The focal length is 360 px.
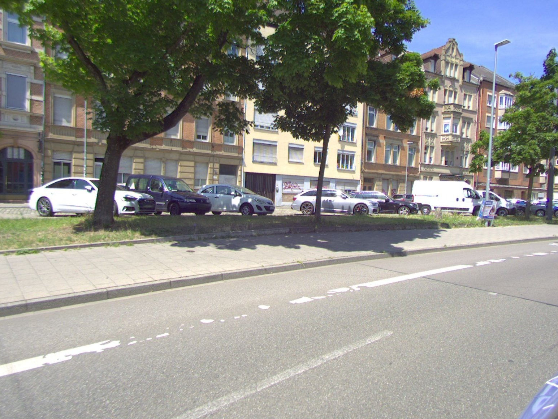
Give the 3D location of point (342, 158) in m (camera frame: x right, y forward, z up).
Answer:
(6.93, 39.46, 5.35)

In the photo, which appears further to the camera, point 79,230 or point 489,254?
point 489,254

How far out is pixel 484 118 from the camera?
47.2 m

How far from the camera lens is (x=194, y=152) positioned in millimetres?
27094

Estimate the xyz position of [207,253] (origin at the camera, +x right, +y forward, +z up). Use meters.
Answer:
(-1.58, 7.89, -0.93)

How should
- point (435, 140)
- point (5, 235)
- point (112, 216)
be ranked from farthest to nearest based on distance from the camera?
point (435, 140), point (112, 216), point (5, 235)

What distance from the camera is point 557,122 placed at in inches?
836

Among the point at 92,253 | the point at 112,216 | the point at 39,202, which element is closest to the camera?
the point at 92,253

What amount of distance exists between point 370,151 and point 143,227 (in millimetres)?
32356

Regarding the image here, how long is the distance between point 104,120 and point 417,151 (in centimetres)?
3897

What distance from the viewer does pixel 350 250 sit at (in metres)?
9.42

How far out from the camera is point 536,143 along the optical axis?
1971 cm

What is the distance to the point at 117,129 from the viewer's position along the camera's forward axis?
8.85 meters

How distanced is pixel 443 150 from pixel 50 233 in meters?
44.5

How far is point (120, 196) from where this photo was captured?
11.9 meters

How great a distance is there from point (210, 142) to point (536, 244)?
21598 mm

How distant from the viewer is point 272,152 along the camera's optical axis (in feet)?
102

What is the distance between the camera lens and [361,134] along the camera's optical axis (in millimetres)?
36697

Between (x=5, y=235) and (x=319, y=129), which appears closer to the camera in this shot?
(x=5, y=235)

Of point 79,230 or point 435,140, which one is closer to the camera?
point 79,230

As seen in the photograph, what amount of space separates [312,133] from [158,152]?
15559 millimetres

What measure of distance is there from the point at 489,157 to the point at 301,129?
13366 millimetres

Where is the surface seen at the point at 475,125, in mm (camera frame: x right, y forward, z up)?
(25199, 46433, 10319)
